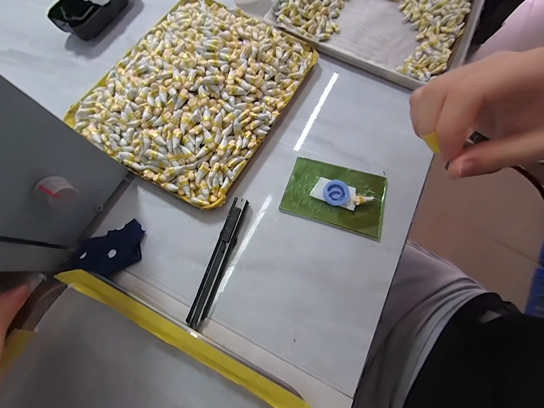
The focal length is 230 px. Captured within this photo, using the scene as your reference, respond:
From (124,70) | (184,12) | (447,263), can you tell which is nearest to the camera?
(124,70)

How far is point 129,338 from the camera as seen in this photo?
0.668ft

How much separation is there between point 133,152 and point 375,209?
257 millimetres

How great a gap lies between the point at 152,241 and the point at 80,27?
279mm

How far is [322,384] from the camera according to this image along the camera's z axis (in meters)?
0.199

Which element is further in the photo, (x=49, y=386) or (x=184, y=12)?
(x=184, y=12)

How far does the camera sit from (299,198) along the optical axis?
0.241 m

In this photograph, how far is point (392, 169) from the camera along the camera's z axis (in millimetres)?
256

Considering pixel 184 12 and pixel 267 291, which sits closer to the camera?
pixel 267 291

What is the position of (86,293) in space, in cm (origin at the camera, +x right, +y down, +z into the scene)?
(-15.8, 7.6, 19.5)

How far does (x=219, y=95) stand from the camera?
0.241 metres

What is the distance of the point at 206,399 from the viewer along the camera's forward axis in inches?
7.51

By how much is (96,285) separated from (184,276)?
7.1 centimetres

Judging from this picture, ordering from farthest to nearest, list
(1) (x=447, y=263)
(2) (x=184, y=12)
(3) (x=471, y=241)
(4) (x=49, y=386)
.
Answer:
(3) (x=471, y=241)
(1) (x=447, y=263)
(2) (x=184, y=12)
(4) (x=49, y=386)

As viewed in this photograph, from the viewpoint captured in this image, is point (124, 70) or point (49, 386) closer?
point (49, 386)

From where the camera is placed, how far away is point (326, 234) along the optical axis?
0.781 ft

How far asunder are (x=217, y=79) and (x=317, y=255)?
20.7cm

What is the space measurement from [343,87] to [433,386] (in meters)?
0.384

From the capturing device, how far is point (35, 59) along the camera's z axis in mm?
286

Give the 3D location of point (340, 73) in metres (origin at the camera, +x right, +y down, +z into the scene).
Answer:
(0.087, -0.167, 0.292)

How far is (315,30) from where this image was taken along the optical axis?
30.7 cm

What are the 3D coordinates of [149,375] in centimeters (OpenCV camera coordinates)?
(-10.6, 14.8, 19.8)

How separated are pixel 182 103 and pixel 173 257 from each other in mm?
156
